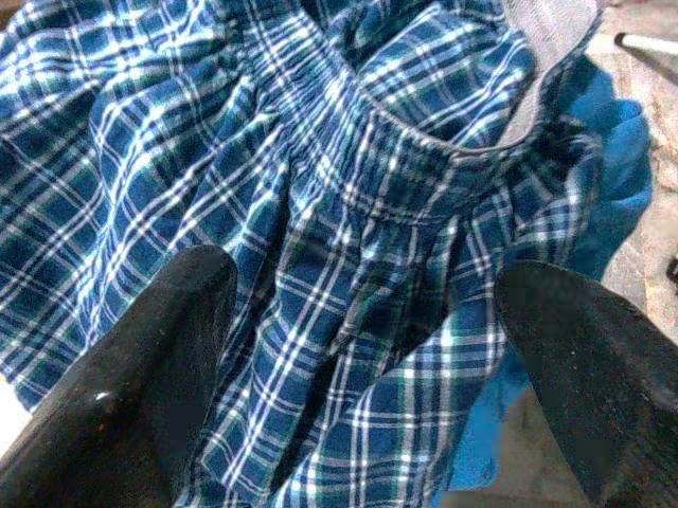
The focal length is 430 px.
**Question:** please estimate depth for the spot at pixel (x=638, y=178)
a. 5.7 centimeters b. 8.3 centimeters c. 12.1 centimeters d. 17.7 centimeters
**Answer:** d

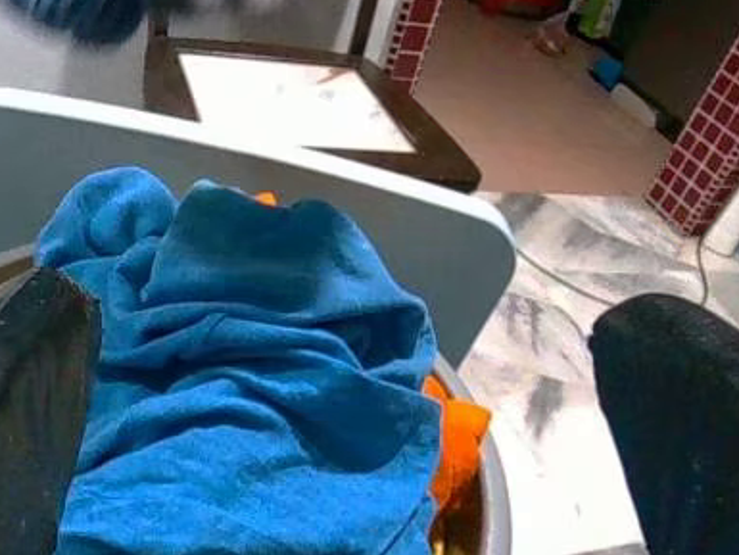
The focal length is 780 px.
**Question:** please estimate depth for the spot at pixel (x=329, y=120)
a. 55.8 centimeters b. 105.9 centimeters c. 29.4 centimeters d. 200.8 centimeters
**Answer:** b

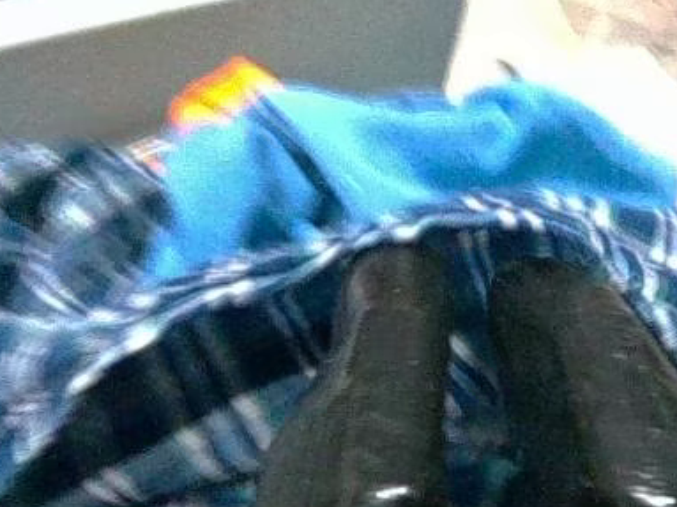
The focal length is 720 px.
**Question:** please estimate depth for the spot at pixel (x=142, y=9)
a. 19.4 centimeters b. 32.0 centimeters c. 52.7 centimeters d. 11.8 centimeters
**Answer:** b

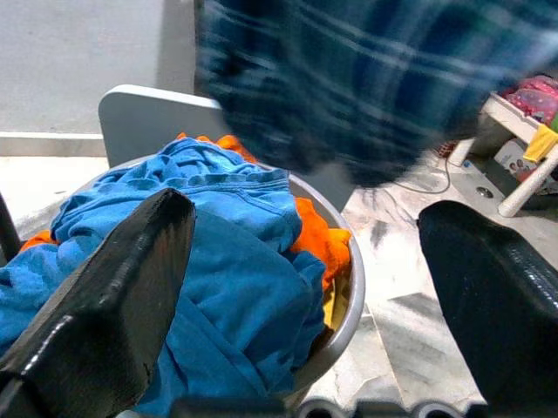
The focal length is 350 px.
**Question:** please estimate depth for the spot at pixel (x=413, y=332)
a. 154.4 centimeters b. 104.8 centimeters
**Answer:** b

